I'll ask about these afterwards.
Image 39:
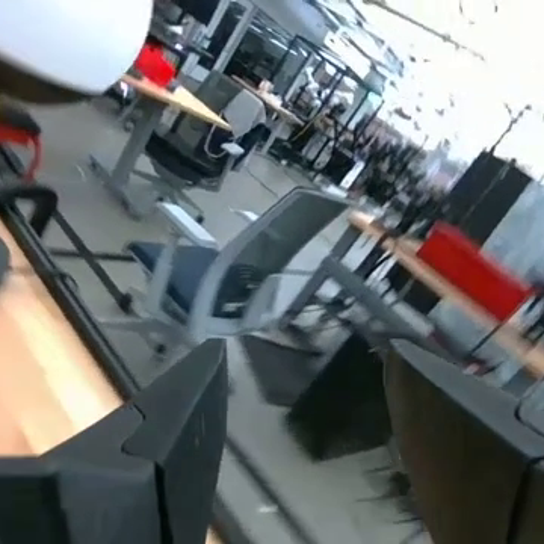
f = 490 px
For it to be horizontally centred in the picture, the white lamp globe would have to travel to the right.
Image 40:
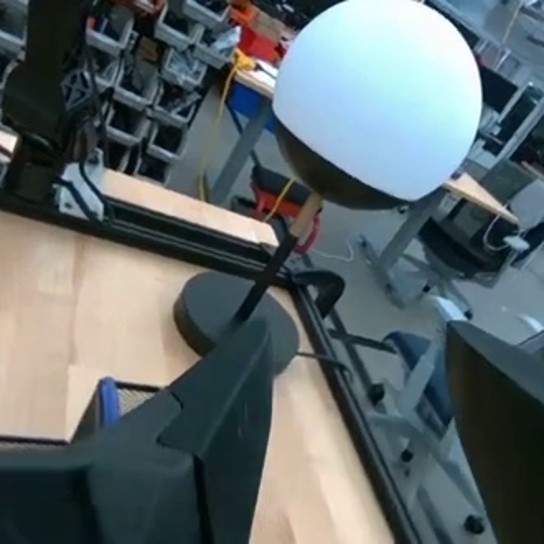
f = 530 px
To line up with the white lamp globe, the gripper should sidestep right.
